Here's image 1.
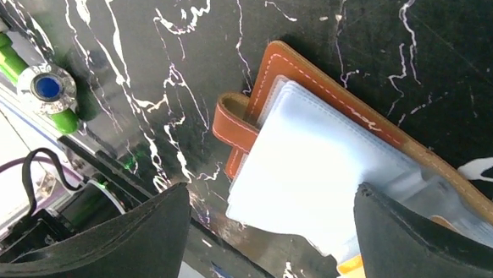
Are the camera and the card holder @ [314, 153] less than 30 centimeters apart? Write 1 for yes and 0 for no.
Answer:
1
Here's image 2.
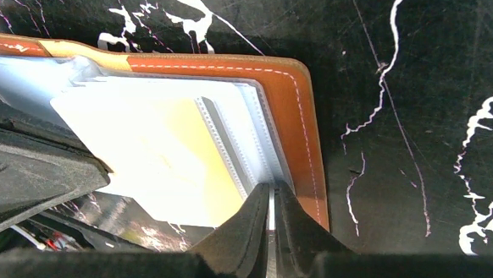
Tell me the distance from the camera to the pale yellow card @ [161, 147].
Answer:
14.2 centimeters
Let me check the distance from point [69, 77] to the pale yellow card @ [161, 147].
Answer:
4.0 centimeters
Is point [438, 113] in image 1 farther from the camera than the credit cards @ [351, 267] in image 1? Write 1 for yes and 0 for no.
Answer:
0
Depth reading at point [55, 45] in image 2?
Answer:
13.6 centimeters
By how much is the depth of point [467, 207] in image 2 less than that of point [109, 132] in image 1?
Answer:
21.8 centimeters
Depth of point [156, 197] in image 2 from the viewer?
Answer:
17.4 centimeters
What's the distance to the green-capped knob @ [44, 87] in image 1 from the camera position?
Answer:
28.3 centimeters
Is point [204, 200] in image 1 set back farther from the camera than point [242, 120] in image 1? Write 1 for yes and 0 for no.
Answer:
1
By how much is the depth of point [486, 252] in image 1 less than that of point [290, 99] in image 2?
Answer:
3.4 centimeters
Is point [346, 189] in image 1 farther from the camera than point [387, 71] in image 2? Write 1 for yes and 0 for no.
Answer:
1
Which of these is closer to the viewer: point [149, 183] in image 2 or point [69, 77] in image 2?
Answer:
Point [69, 77] in image 2
